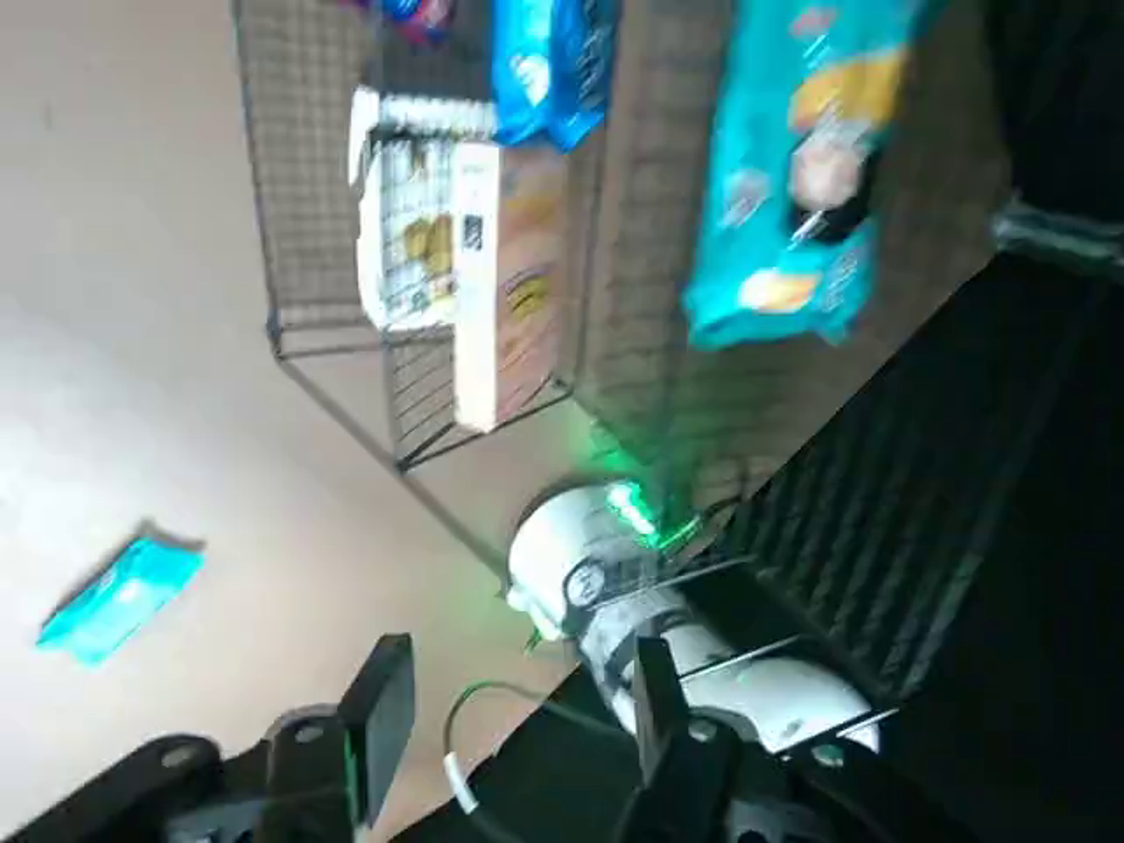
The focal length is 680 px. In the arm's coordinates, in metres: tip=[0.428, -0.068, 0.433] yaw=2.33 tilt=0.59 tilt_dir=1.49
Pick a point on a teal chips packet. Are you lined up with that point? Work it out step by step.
Teal chips packet: pixel (799, 158)
Where the gripper would land: (310, 225)
Error right in the image ≈ 0.098 m
Error up in the image ≈ 0.095 m
Image right, in the arm's axes = (cos(yaw), sin(yaw)) = (cos(2.33), sin(2.33)) = (-0.688, 0.725)
Image up, in the arm's axes = (-sin(yaw), cos(yaw)) = (-0.725, -0.688)
Move = error right · image right + error up · image up = 0.098 · (-0.688, 0.725) + 0.095 · (-0.725, -0.688) = (-0.136, 0.006) m
Goal = tip + move = (0.428, -0.068) + (-0.136, 0.006) = (0.292, -0.062) m
Distance to move = √((-0.136)² + 0.006²) = 0.136 m
Lined up (within 0.02 m)? 0.136 ≥ 0.02, so no
